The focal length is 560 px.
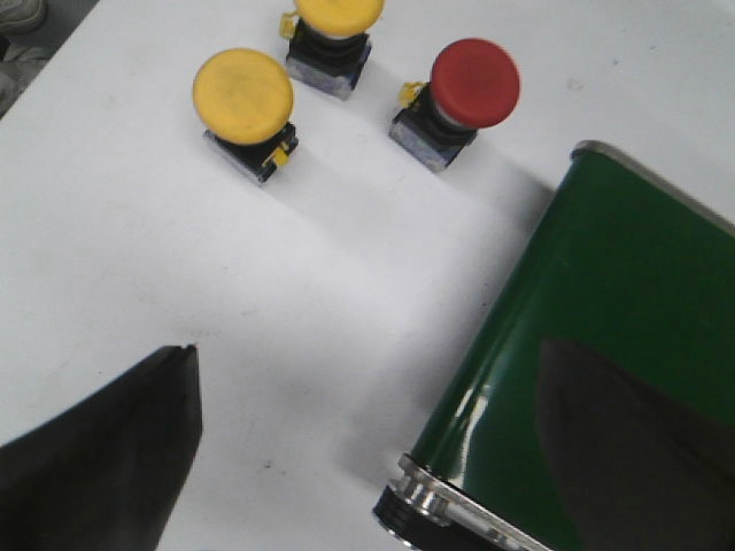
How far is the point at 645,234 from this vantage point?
0.237 metres

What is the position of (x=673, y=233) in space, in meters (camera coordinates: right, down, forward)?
(0.128, -0.007, 0.239)

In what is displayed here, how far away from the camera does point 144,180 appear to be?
28.0 cm

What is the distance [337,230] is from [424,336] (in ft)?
0.233

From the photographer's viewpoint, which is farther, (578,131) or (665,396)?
(578,131)

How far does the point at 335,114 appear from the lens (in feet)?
0.984

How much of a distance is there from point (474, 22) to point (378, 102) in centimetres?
7.4

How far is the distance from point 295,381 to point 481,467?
0.103 metres

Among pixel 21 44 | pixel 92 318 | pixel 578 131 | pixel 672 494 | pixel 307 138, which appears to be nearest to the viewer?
pixel 672 494

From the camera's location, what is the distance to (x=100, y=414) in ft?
0.263

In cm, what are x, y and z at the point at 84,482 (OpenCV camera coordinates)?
(-3.5, 2.9, 7.1)

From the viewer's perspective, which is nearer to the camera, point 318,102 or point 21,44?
point 318,102

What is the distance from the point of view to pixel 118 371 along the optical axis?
26.7 centimetres

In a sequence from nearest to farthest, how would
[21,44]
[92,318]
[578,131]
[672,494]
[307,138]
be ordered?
[672,494]
[92,318]
[307,138]
[578,131]
[21,44]

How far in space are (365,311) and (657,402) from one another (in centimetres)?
20.8

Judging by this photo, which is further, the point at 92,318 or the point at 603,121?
the point at 603,121

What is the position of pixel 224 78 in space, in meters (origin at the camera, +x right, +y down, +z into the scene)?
(-0.055, -0.066, 0.218)

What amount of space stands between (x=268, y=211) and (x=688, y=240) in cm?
19.3

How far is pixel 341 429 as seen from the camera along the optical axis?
0.278 meters

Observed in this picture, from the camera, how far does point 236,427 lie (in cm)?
27.1

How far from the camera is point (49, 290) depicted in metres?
0.267

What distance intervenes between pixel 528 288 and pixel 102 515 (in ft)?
0.606

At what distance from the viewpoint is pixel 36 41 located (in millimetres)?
973
